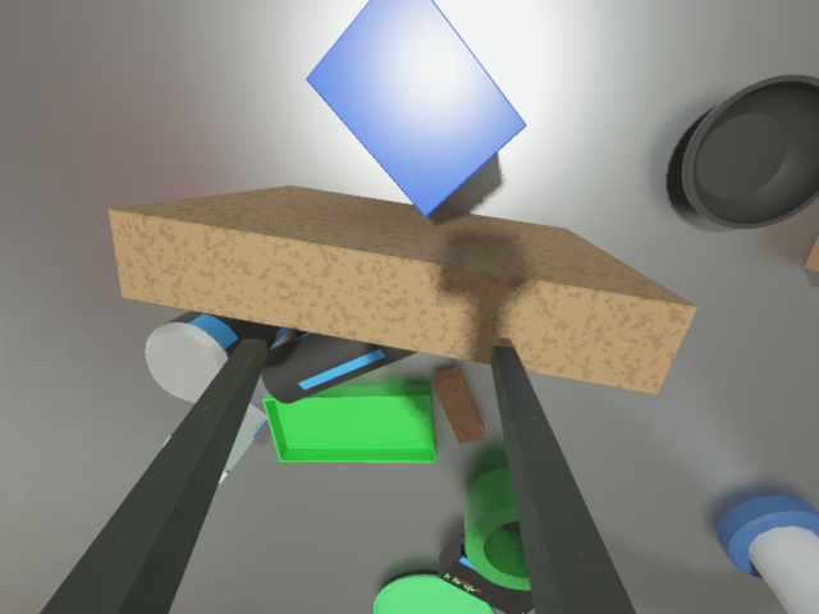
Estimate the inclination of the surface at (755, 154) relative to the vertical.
90°.
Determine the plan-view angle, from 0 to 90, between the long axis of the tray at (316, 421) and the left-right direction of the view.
6°.
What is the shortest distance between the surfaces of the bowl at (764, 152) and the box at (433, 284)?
7.2 cm.
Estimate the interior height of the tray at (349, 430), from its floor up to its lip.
1.6 cm.
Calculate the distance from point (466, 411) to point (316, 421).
15.6 cm.
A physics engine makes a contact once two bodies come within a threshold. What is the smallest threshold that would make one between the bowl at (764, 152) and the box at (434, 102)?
11.9 cm.
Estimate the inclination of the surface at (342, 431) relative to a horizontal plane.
0°.
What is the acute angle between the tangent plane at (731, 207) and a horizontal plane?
43°.
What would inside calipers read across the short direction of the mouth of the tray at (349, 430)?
7.3 cm.
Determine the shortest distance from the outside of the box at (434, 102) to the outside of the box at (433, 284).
1.0 cm.
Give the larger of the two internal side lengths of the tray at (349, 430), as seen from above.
15.9 cm.
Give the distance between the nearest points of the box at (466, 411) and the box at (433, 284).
9.9 cm.
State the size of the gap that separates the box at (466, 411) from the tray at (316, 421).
0.6 cm.
